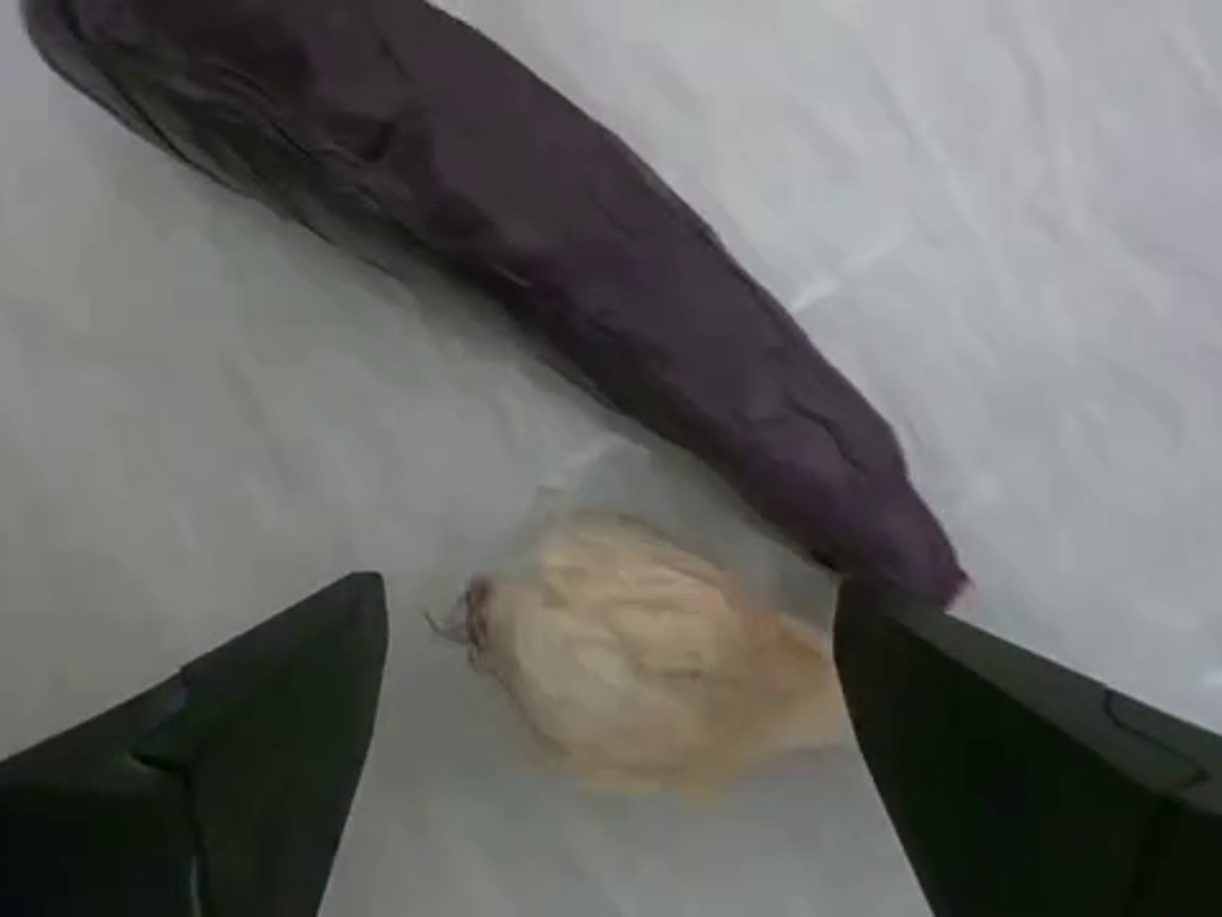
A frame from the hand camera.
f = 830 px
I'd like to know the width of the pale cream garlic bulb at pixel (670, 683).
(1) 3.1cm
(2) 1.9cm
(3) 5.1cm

(3)

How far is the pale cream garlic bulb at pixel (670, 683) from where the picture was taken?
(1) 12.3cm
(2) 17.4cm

(1)

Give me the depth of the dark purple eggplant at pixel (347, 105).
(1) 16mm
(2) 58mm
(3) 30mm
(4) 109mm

(4)

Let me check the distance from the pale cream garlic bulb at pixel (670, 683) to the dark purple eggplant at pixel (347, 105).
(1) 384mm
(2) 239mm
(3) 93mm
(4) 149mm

(3)

